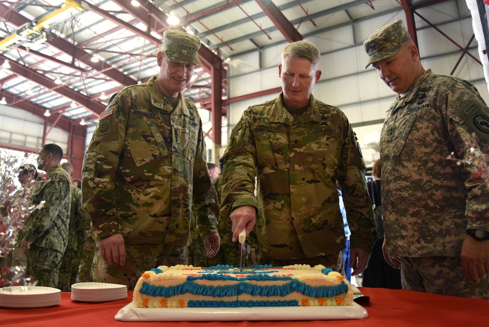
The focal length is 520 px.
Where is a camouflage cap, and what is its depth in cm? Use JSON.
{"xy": [386, 41], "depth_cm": 230.8}
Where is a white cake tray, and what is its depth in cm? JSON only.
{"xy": [240, 314], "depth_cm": 138.9}
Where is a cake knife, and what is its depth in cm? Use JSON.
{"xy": [241, 242], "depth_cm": 161.3}
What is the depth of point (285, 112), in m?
2.35
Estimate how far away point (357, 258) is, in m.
2.20
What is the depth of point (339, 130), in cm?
234.5
